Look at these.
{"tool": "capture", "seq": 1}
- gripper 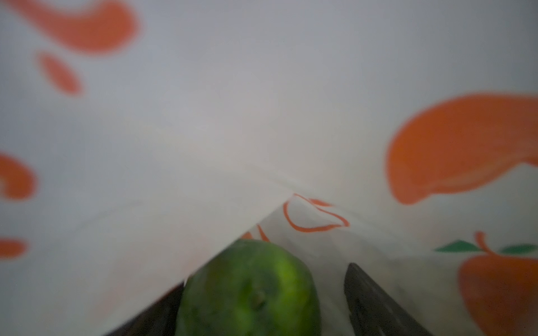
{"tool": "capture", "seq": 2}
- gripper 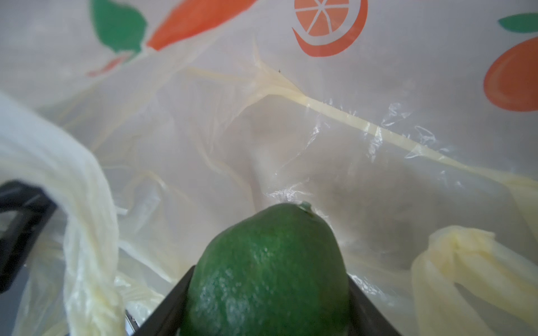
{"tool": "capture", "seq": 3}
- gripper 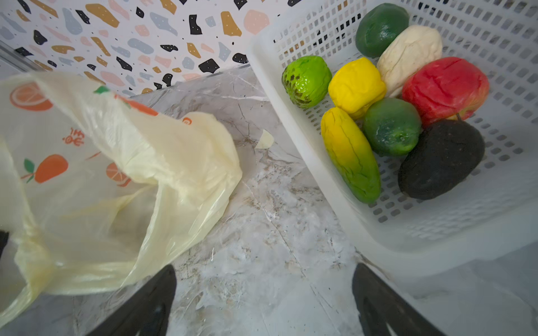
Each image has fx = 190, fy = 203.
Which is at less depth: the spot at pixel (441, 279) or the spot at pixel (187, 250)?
The spot at pixel (441, 279)
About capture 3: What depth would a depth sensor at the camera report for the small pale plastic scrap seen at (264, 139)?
Roughly 34.4 cm
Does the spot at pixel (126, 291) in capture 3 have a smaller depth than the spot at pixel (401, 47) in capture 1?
No
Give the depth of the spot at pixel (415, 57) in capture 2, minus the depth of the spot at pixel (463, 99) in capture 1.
8.9 cm
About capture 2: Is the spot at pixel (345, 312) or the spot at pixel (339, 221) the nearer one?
The spot at pixel (345, 312)
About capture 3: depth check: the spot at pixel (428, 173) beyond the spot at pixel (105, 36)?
No
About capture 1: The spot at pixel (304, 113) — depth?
Roughly 14.5 cm
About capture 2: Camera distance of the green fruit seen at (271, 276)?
Roughly 5.8 cm
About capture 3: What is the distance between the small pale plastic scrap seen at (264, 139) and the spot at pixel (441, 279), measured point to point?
Roughly 28.1 cm
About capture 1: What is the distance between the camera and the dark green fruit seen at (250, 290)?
Roughly 7.3 cm
